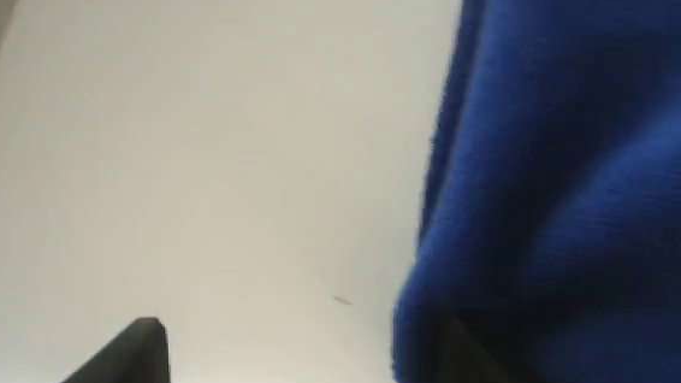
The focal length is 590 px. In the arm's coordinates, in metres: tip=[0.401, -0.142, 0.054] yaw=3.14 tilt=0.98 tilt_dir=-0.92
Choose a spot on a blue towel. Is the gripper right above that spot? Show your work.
Blue towel: at (508, 221)
Where the gripper would land: (430, 374)
Error right in the image ≈ 0.035 m
Error up in the image ≈ 0.027 m
Image right, in the arm's axes = (cos(yaw), sin(yaw)) = (cos(3.14), sin(3.14)) = (-1.000, 0.002)
Image up, in the arm's axes = (-sin(yaw), cos(yaw)) = (-0.002, -1.000)
Move = error right × image right + error up × image up = 0.035 × (-1.000, 0.002) + 0.027 × (-0.002, -1.000) = (-0.035, -0.027) m
Goal = tip + move = (0.401, -0.142) + (-0.035, -0.027) = (0.366, -0.169) m
Length of the move = √((-0.035)² + (-0.027)²) = 0.044 m
Lined up (within 0.02 m)? 0.044 ≥ 0.02, so no
